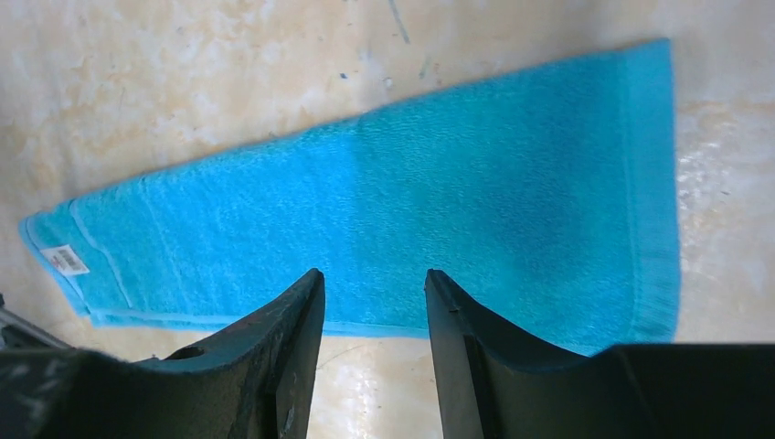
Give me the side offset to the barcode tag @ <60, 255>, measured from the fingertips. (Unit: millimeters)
302mm left
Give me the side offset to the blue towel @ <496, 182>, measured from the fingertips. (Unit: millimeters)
53mm right
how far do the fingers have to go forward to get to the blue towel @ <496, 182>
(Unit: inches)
1.8in
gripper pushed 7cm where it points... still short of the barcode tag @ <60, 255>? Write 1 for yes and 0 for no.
1
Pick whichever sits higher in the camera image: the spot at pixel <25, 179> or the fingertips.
the spot at pixel <25, 179>
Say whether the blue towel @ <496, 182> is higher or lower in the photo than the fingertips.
higher
